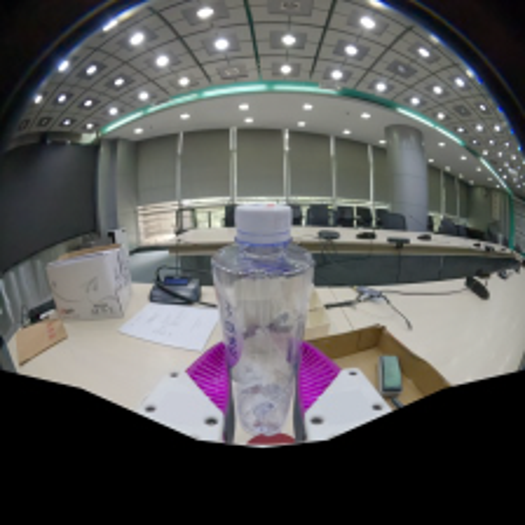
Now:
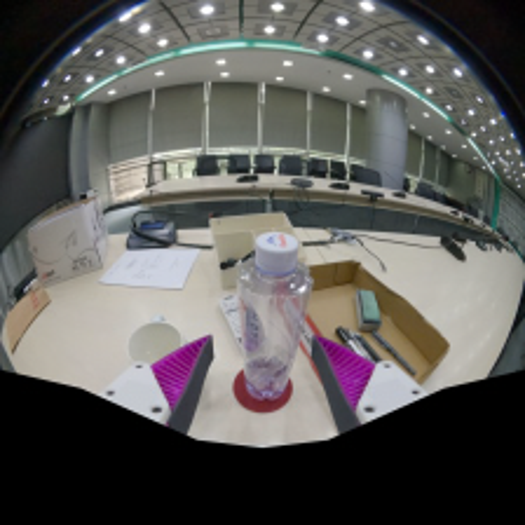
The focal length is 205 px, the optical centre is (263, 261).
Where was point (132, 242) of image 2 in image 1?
[155, 294]
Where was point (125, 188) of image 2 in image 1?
[154, 231]
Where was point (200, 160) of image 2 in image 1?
[228, 209]
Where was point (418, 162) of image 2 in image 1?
[439, 197]
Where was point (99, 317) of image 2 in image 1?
[116, 366]
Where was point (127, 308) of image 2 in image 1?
[145, 363]
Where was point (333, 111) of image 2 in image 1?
[356, 154]
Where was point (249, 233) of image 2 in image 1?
[272, 298]
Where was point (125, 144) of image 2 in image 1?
[154, 186]
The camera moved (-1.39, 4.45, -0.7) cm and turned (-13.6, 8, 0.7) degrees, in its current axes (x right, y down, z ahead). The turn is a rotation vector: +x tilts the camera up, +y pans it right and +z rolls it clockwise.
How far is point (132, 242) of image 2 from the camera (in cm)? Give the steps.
In image 1: (155, 294)
Lens distortion: too large to triangulate
Depth by eye ≈ 63.3 cm
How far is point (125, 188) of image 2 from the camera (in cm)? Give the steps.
In image 1: (154, 231)
Lens distortion: too large to triangulate
Depth by eye ≈ 413.8 cm
